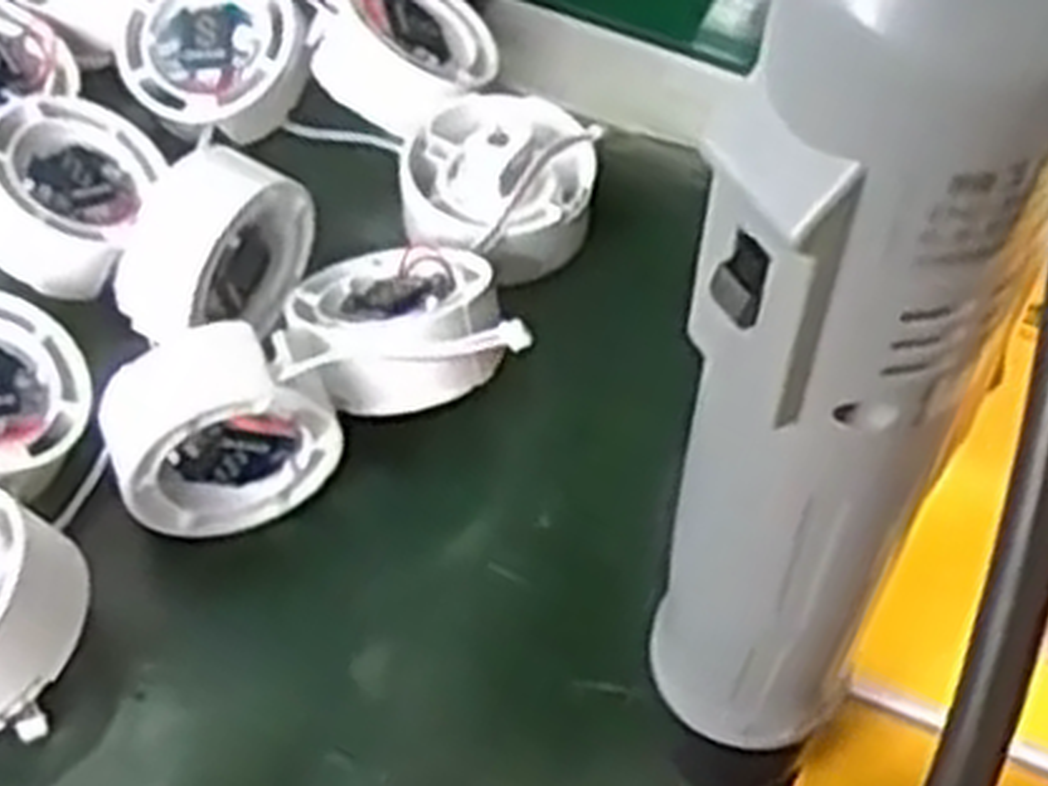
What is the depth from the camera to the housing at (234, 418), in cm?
40.4
